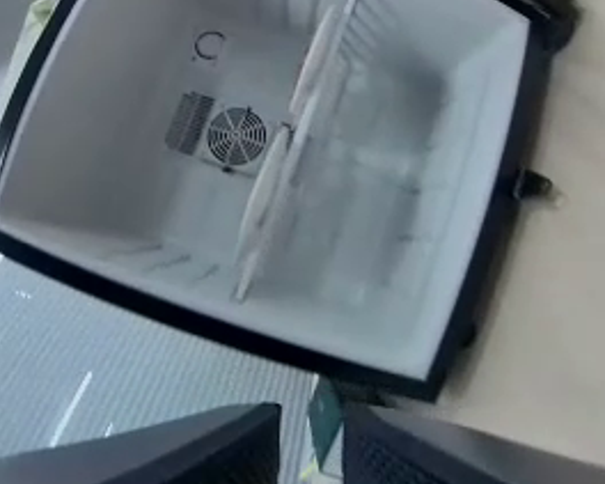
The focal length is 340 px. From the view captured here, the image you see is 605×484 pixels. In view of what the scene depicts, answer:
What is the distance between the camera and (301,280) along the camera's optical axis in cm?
48.7

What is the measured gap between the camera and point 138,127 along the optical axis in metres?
0.452

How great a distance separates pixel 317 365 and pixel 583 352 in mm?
201

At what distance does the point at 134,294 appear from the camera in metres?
0.267

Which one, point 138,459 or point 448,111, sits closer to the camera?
point 138,459

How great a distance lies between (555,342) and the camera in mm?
216

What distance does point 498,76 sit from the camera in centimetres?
31.0

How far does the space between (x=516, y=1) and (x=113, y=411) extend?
3.403 feet

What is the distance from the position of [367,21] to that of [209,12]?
0.239m

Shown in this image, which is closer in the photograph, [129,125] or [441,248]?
[441,248]

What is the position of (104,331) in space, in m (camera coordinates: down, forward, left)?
(0.242, 0.858, 0.538)

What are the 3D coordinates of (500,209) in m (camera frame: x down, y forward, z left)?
(-0.029, 0.290, -0.181)

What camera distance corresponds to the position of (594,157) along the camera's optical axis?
0.227 meters

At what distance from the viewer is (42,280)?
0.886 metres

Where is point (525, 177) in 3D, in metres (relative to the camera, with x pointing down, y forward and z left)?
(-0.059, 0.280, -0.203)

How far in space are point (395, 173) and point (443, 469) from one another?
46.3 centimetres

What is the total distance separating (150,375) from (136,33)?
776 millimetres

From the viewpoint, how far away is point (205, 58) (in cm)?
46.9

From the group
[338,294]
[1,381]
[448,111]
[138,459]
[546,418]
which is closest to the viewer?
[138,459]

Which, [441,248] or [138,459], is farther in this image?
[441,248]

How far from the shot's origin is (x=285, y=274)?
0.486m

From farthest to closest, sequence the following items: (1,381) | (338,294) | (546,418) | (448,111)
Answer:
(1,381)
(338,294)
(448,111)
(546,418)

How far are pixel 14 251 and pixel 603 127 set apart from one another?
1.680 ft
